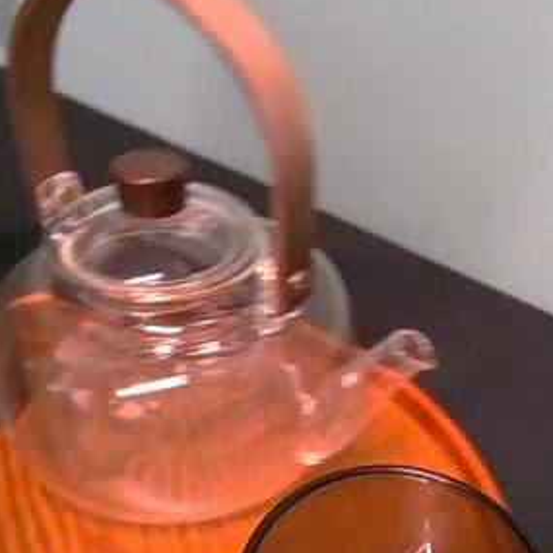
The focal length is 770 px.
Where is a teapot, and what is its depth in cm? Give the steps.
Pixel: (173, 365)
Edge pixels: (21, 4), (271, 493)
Size in pixels = √((271 − 21)² + (493 − 4)²) = 549 px
Actual size ≈ 18.7 cm
Distance from the camera = focal length × actual size / size in pixels = 770 × 18.7 / 549 = 26.2 cm
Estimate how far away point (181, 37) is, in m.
0.552
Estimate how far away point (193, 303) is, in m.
0.260
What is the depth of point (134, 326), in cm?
25.9
